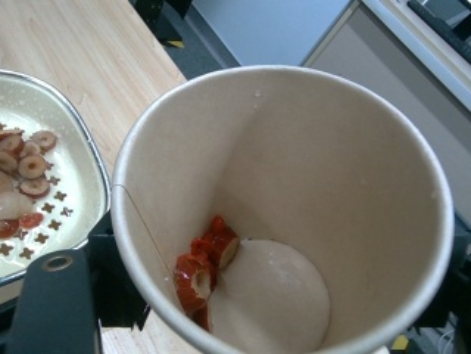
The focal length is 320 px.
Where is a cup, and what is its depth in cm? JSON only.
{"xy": [284, 205], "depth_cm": 13.8}
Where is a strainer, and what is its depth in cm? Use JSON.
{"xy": [12, 183], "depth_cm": 19.5}
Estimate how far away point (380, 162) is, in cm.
8.9
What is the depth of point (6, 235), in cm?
18.1
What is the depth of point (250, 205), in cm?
14.3
